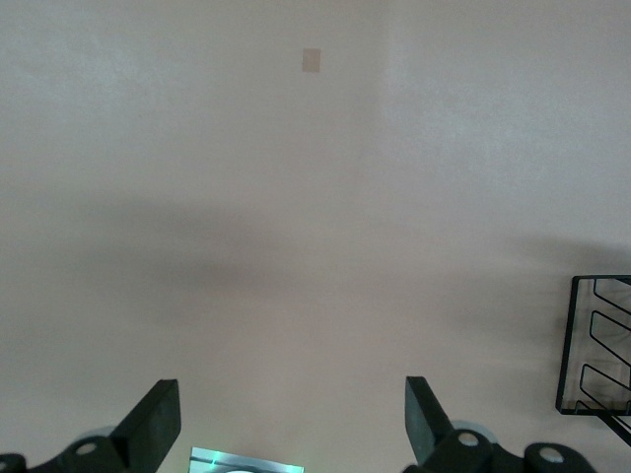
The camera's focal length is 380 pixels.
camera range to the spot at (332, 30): 502 millimeters.
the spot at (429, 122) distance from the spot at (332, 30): 178 millimeters.
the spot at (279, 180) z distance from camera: 547 millimeters.
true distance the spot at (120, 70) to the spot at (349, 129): 326 millimeters.
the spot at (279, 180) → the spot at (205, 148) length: 114 millimeters.
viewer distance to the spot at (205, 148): 541 millimeters.
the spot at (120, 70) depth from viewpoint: 523 millimeters.
